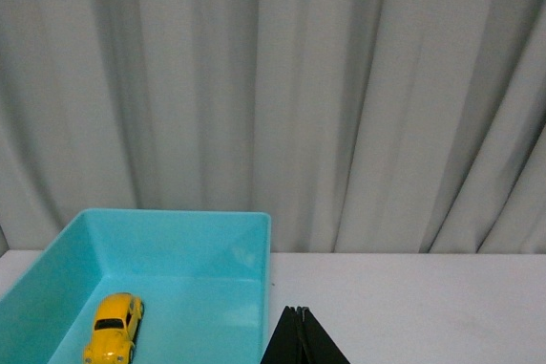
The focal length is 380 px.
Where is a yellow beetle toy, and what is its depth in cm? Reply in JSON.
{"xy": [114, 331], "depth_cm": 39.2}
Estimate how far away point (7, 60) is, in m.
0.434
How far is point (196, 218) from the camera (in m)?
0.476
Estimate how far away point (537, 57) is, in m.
0.411
